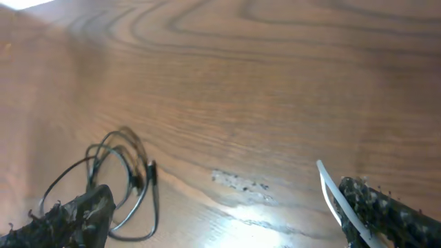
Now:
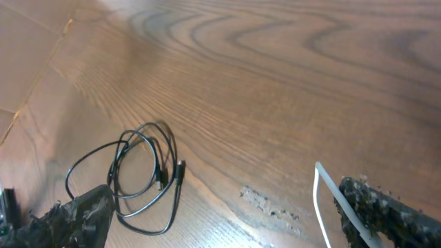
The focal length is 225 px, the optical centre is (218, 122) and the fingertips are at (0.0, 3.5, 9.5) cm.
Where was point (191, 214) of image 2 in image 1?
[173, 210]
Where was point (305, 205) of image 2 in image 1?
[272, 173]
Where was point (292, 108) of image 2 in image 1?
[241, 82]
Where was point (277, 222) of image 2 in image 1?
[251, 196]
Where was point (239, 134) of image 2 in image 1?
[198, 121]
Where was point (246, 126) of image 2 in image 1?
[203, 111]
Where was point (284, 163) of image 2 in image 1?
[245, 138]
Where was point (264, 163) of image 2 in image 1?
[227, 143]
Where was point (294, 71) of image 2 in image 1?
[236, 45]
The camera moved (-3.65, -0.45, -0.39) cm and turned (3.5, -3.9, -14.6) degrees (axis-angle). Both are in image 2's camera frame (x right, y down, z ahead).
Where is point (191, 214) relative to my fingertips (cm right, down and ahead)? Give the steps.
Match in image 1: (173, 210)
Lens distortion: small
With the camera's turn undone = (173, 210) rotated by (-3.5, 3.9, 14.6) degrees = (165, 212)
Disparity in x = 165 - 191 = -26 px
Pixels from centre = 165 - 218 = -53 px
Depth = (focal length × move right - pixels from centre × move ahead) / disparity = (225 × (-3.65) - (-53) × (-0.39)) / (-26) = (-821.25 - 20.67) / (-26) = -841.92 / (-26) = 32.4 cm
Right of the camera = (x - centre x) × depth / focal length = (191 - 218) × 32.4 / 225 = -3.9 cm
Down from the camera = (y - centre y) × depth / focal length = (214 - 122) × 32.4 / 225 = 13.2 cm
Offset = (right, down, depth) - fingertips = (-3.9, 13.2, 32.4) - (0.0, 3.5, 9.5) = (-3.9, 9.7, 22.9) cm
Between the fingers? no
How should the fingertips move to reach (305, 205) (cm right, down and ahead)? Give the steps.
Match in image 1: (272, 173)
Lens distortion: small
With the camera's turn undone = (272, 173) rotated by (-3.5, 3.9, 14.6) degrees = (272, 203)
Disparity in x = 272 - 305 = -33 px
Pixels from centre = 272 - 218 = 54 px
Depth = (focal length × move right - pixels from centre × move ahead) / disparity = (225 × (-3.65) - 54 × (-0.39)) / (-33) = (-821.25 - (-21.06)) / (-33) = -800.19 / (-33) = 24.2 cm
Right of the camera ≈ 9.5 cm
Down from the camera ≈ 9.0 cm
Offset = (right, down, depth) - fingertips = (9.5, 9.0, 24.2) - (0.0, 3.5, 9.5) = (9.5, 5.5, 14.7) cm
Between the fingers? no
